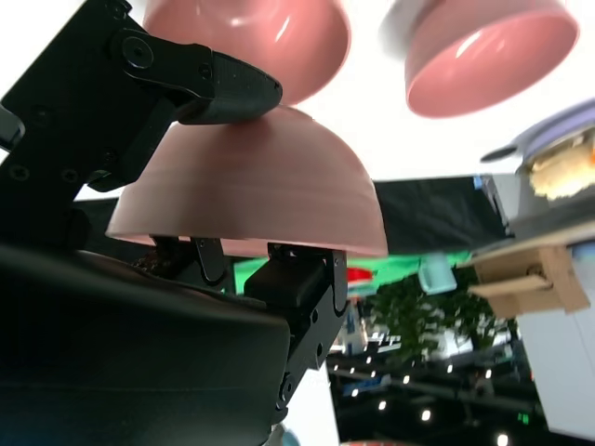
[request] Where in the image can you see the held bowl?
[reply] column 245, row 187
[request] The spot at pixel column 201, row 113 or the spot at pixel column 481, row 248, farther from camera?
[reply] The spot at pixel column 481, row 248.
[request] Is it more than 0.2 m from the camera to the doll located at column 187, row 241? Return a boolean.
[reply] Not visible.
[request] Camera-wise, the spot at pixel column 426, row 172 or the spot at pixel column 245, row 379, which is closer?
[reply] The spot at pixel column 245, row 379.
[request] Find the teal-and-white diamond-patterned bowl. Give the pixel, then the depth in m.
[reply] Not in frame.
